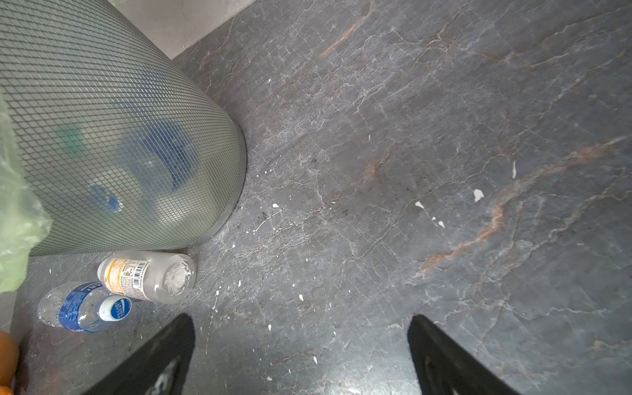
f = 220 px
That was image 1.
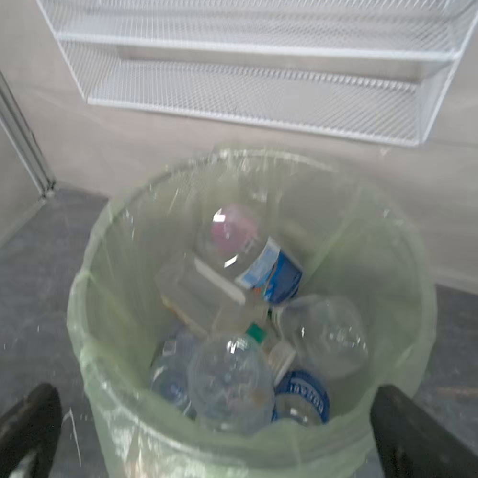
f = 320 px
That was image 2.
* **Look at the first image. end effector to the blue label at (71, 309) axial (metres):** 0.15
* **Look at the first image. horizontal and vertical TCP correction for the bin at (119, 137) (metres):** left 0.14, up 0.05
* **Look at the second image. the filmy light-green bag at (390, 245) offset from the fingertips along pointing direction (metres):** 0.16
